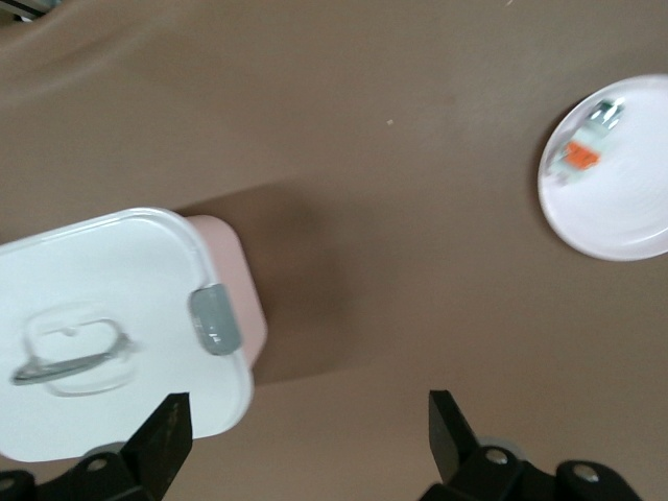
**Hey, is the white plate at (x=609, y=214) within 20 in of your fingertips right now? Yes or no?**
Yes.

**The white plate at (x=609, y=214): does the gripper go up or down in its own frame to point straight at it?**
Up.

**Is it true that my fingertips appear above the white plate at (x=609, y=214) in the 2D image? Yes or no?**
No.

